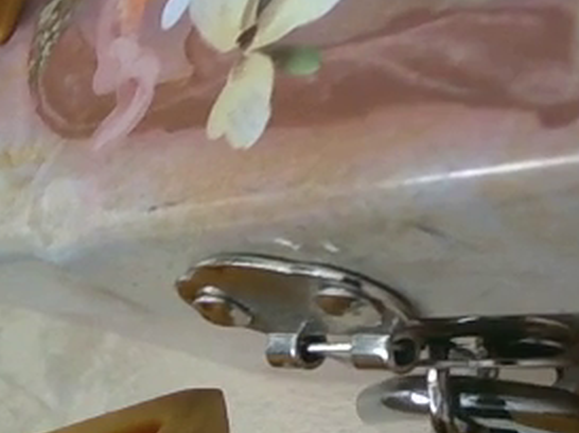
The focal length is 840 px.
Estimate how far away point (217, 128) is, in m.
0.062
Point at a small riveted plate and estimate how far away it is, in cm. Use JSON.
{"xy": [236, 289], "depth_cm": 6.4}
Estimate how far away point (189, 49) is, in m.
0.072
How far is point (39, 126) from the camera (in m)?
0.090
